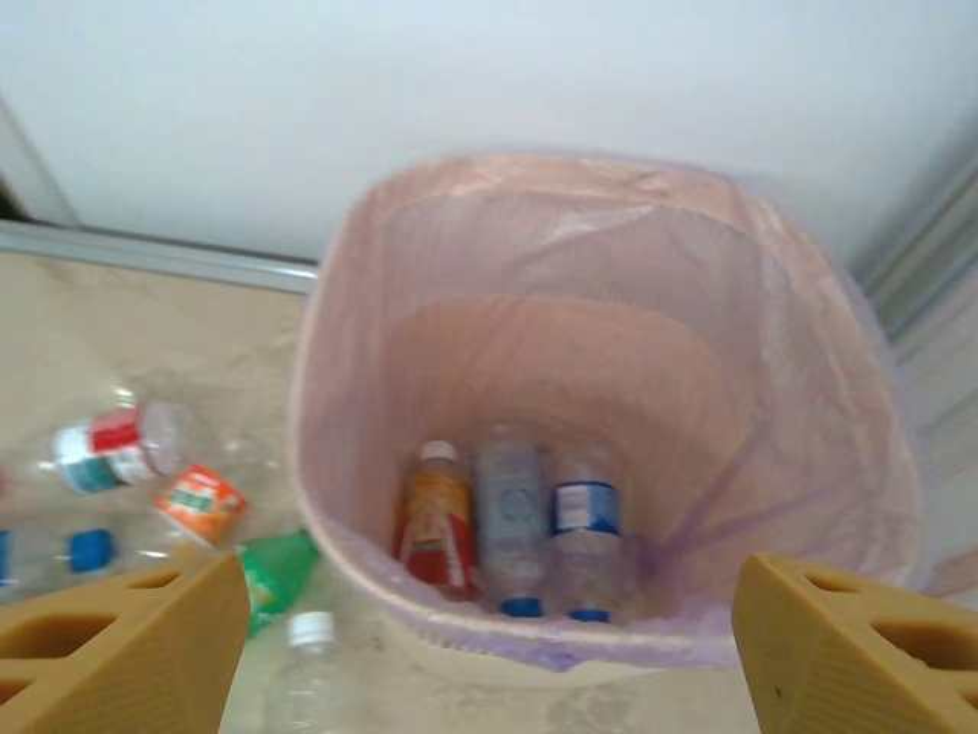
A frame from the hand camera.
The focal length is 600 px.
Estimate how much forward motion is left before the fingertips draw level with the green bottle near (277, 561). Reply in plain English. Measured along the approach axis, the fingertips are short of the green bottle near (277, 561) by 25.3 cm.
Give the distance from the end effector fingertips to the white cap near (314, 626). Reply in plain English. The straight-line distance between the gripper tips and the white cap near (314, 626) is 38.1 cm.
Measure the sideways offset of the green bottle near (277, 561) from the jaws. Reply in plain English. Measured sideways from the fingers, the position of the green bottle near (277, 561) is 15.5 cm left.
